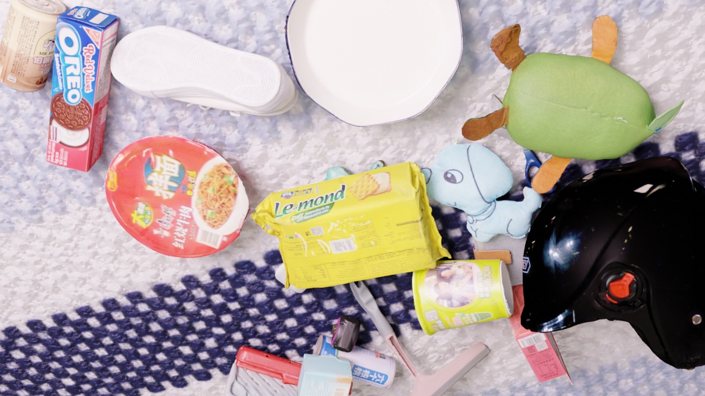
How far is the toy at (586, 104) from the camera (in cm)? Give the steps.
Opposite edges: (466, 139), (611, 17)
Real size ≈ 23.1 cm
Size in pixels = √((611 - 466)² + (139 - 17)²) = 189 px
Focal length ≈ 560 px
Distance from the camera = focal length · real size / size in pixels = 560 · 23.1 / 189 = 68.4 cm
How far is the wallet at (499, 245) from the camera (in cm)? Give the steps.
Opposite edges: (472, 242), (525, 242)
Real size ≈ 7.7 cm
Size in pixels = 525 - 472 = 53 px
Distance from the camera = focal length · real size / size in pixels = 560 · 7.7 / 53 = 81.4 cm
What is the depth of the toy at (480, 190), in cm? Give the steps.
Opposite edges: (439, 153), (526, 235)
Real size ≈ 16.2 cm
Size in pixels = √((526 - 439)² + (235 - 153)²) = 120 px
Distance from the camera = focal length · real size / size in pixels = 560 · 16.2 / 120 = 75.6 cm
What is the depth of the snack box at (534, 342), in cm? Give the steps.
Opposite edges: (519, 285), (572, 384)
Real size ≈ 17.0 cm
Size in pixels = √((572 - 519)² + (384 - 285)²) = 112 px
Distance from the camera = focal length · real size / size in pixels = 560 · 17.0 / 112 = 85.0 cm
